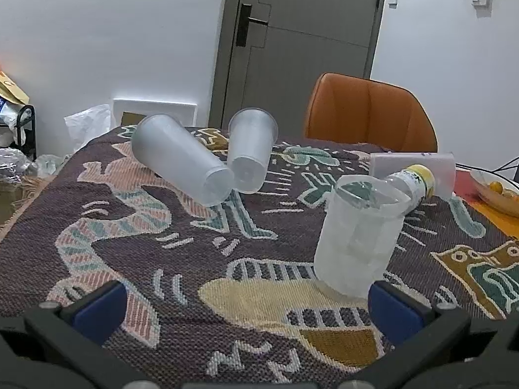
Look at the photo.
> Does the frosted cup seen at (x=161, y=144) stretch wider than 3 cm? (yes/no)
yes
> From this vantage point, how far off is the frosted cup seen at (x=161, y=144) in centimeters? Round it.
It's 47 cm away.
